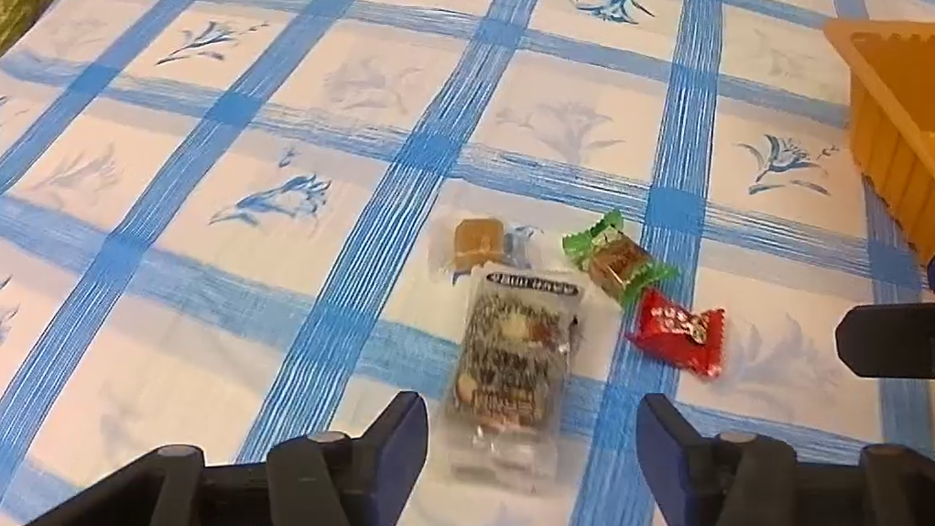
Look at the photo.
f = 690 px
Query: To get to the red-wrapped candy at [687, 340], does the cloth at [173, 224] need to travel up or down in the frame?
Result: Down.
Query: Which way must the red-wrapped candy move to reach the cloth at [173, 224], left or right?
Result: Left.
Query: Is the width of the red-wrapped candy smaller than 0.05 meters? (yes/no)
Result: Yes.
